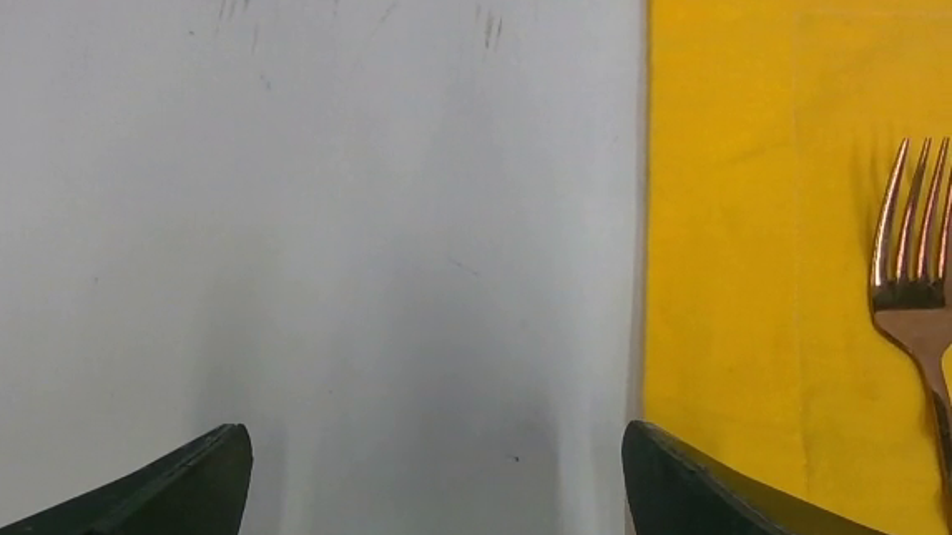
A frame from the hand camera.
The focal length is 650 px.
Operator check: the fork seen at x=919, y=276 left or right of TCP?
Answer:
right
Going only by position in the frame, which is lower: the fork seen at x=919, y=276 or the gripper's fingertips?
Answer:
the gripper's fingertips
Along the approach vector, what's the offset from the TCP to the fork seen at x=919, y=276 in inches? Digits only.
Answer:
2.3
